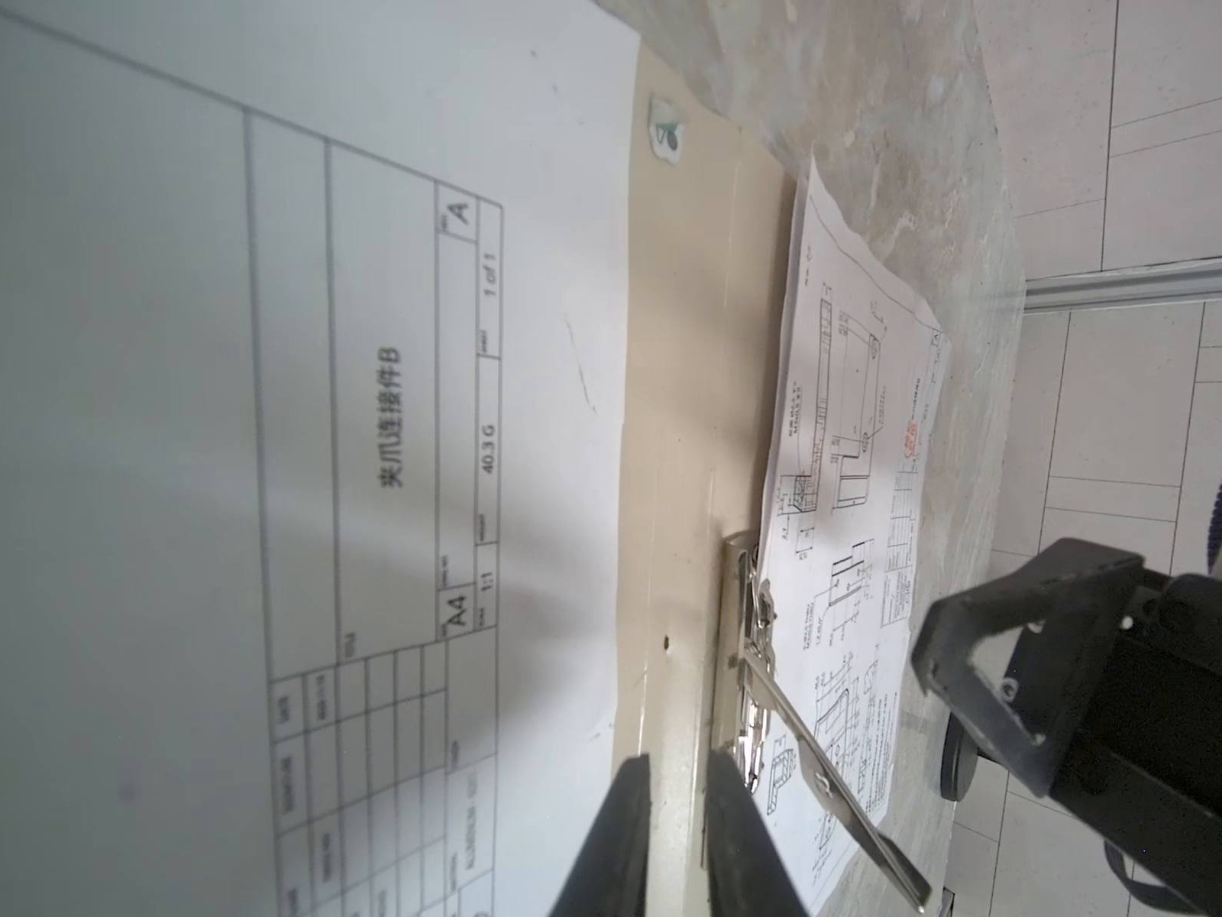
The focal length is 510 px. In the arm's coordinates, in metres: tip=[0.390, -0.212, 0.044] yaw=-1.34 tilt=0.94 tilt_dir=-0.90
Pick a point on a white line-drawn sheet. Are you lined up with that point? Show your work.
White line-drawn sheet: at (864, 348)
Where the gripper would land if lowered vertically: (561, 719)
Offset right in the picture ≈ 0.166 m
Offset up in the picture ≈ 0.093 m
Picture right, in the arm's axes = (cos(yaw), sin(yaw)) = (cos(-1.34), sin(-1.34)) = (0.229, -0.973)
Picture up, in the arm's axes = (-sin(yaw), cos(yaw)) = (0.973, 0.229)
Move = offset right · picture right + offset up · picture up = 0.166 · (0.229, -0.973) + 0.093 · (0.973, 0.229) = (0.129, -0.140) m
New position = tip + move = (0.390, -0.212) + (0.129, -0.140) = (0.519, -0.352) m
Distance to move = √(0.129² + (-0.140)²) = 0.190 m
Lined up (within 0.02 m)? 0.190 ≥ 0.02, so no
